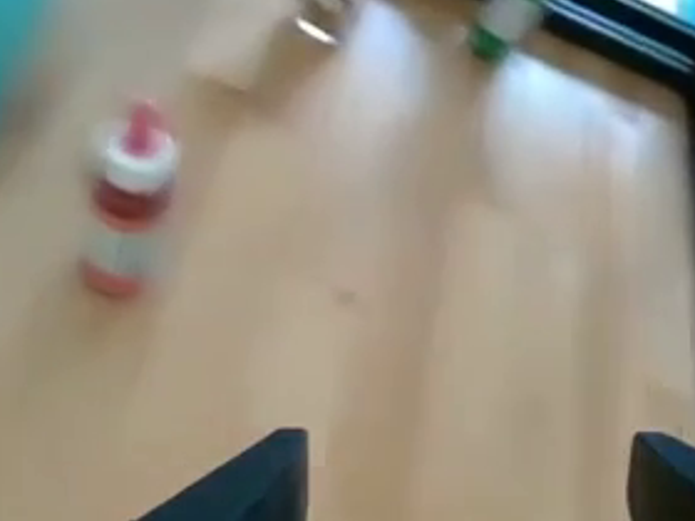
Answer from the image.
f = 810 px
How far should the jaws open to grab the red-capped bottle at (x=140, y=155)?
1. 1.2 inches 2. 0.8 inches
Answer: 1
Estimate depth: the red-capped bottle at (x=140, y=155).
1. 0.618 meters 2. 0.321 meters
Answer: 2
